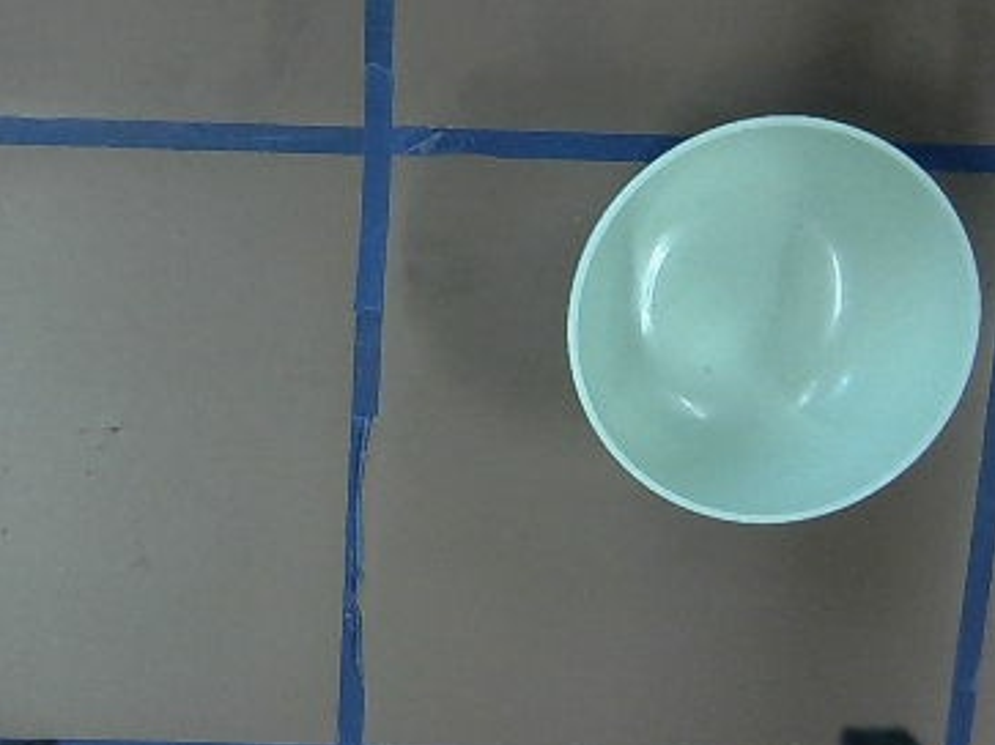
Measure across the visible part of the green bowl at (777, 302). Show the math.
True size ~ 13.4 cm
Edge pixels: (626, 466), (922, 170)
Apparent size = sqrt((922 - 626)**2 + (466 - 170)**2) = 419 px
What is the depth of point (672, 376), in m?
0.471
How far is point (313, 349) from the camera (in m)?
0.471
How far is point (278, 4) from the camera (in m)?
0.451
